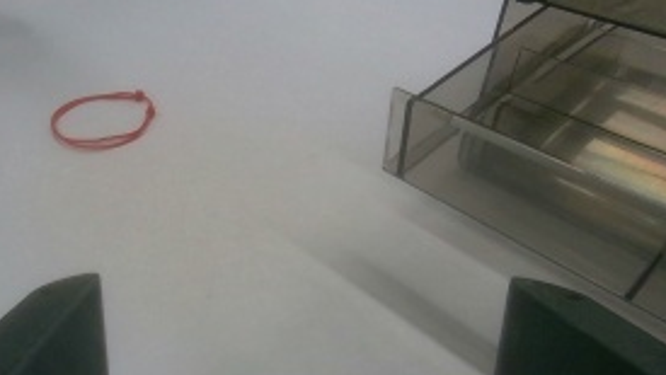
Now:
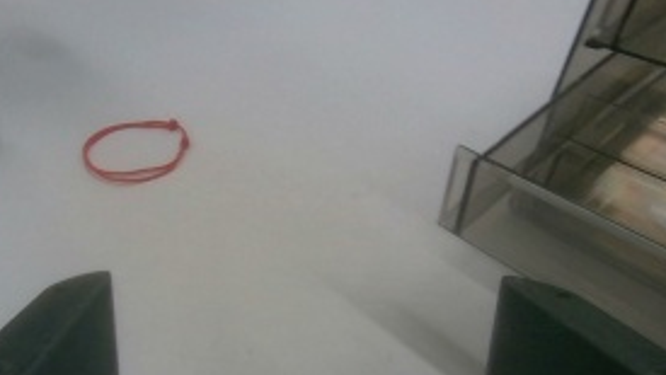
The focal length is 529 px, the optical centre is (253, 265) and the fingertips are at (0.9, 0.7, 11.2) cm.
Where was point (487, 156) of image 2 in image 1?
[424, 96]
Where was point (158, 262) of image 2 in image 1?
[127, 222]
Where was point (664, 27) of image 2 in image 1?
out of view
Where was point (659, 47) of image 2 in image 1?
[590, 4]
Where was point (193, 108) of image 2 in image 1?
[158, 80]
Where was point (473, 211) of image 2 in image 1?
[415, 154]
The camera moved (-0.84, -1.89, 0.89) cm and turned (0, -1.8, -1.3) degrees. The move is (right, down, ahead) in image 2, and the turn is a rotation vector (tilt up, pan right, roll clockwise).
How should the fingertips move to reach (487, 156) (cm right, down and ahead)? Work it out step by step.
Match in image 1: (424, 96)
Lens distortion: small
Without the rotation = (424, 96) rotated by (0, 1.8, 1.3) degrees = (446, 98)
Parallax in y = 98 - 156 = -58 px
Pixels from centre = 98 - 265 = -167 px
Depth = (focal length · move down - pixels from centre · move ahead) / parallax = (529 · (-1.89) - (-167) · 0.89) / (-58) = (-999.81 - (-148.63)) / (-58) = -851.18 / (-58) = 14.7 cm
Right of the camera = (x - centre x) · depth / focal length = (487 - 253) · 14.7 / 529 = 6.5 cm
Down from the camera = (y - centre y) · depth / focal length = (156 - 265) · 14.7 / 529 = -3.0 cm
Offset = (right, down, depth) - fingertips = (6.5, -3.0, 14.7) - (0.9, 0.7, 11.2) = (5.6, -3.7, 3.5) cm
Would closing now pinch that exact spot? no
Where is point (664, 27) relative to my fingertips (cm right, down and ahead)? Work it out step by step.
Match in image 1: out of view, so can't triangulate
Depth ≈ 14.7 cm
Right of the camera ≈ 11.6 cm
Down from the camera ≈ -6.7 cm
Offset = (right, down, depth) - fingertips = (11.6, -6.7, 14.7) - (0.9, 0.7, 11.2) = (10.7, -7.4, 3.5) cm
Would closing now pinch that exact spot? no
